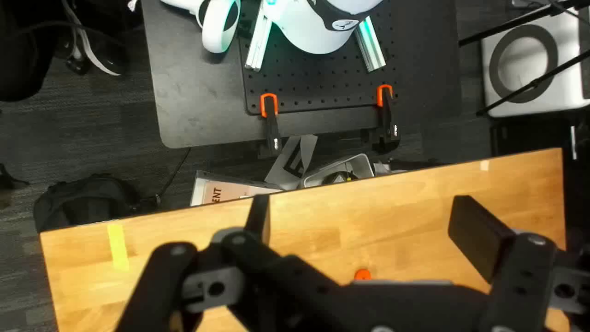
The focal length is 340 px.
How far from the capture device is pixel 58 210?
1.089 meters

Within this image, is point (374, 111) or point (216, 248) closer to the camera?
point (216, 248)

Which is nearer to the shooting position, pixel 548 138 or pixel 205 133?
pixel 205 133

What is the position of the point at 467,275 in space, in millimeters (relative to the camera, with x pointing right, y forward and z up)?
(415, 820, -262)

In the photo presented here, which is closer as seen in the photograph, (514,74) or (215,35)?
(215,35)

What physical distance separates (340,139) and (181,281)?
4.977 ft

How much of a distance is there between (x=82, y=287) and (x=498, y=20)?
2137 mm

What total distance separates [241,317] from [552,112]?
6.029 ft

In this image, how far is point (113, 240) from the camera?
2.048 ft

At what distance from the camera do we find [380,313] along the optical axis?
0.246 feet

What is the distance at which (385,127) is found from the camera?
0.665m

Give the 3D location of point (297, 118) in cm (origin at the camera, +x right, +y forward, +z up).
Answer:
(0.2, 63.2, 9.3)

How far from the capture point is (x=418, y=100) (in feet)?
2.301

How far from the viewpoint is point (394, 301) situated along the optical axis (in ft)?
0.291

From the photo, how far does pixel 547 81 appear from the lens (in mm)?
1395

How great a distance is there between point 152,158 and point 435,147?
133.4cm

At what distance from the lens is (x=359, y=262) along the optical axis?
744mm
